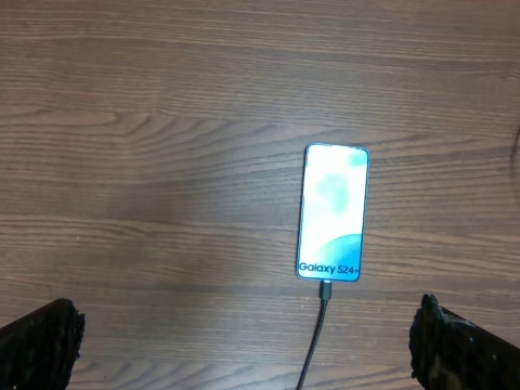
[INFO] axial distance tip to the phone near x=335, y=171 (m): 0.313
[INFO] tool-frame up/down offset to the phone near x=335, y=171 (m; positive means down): 0.084
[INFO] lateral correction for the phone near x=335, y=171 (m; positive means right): 0.098
